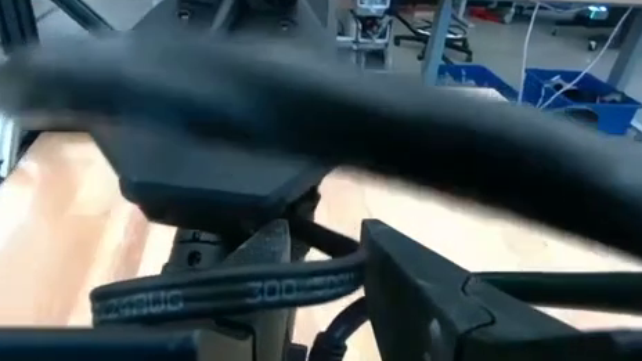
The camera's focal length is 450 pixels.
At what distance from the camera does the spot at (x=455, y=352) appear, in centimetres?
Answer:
Roughly 6.3 cm.
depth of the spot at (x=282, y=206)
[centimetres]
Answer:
Around 11.2 cm.
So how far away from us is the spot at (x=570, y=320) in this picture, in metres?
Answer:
Maybe 0.410 m.
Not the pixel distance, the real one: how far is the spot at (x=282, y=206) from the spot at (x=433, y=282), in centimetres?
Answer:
Close to 4.8 cm.
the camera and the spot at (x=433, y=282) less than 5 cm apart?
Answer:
Nope
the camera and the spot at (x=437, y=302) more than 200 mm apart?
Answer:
Nope
